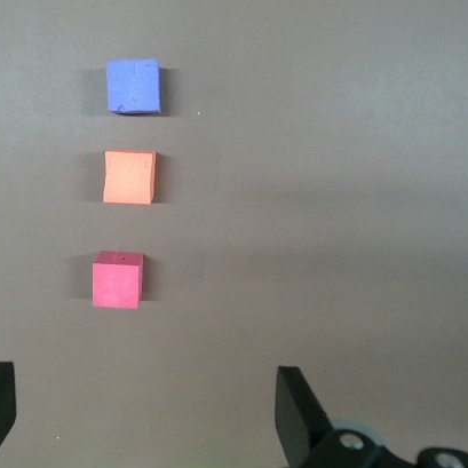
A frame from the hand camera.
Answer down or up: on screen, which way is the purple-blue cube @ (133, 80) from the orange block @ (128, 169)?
up
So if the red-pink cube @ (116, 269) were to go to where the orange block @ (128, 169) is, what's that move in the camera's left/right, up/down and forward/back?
18 mm right, 126 mm up and 21 mm back
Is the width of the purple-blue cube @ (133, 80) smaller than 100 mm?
yes
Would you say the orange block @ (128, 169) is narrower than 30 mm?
no
